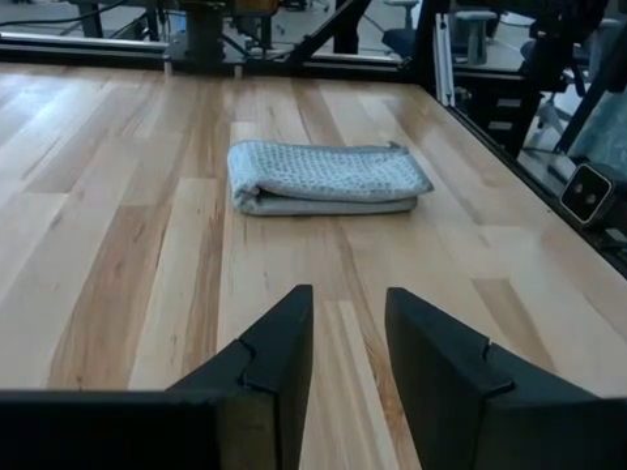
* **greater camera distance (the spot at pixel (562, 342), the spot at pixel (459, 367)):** the spot at pixel (562, 342)
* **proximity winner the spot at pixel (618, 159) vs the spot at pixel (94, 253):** the spot at pixel (94, 253)
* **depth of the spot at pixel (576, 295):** 34.2 cm
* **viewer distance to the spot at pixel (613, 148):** 273.3 cm
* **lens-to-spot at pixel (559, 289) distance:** 34.7 cm
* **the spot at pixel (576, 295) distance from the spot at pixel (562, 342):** 6.4 cm
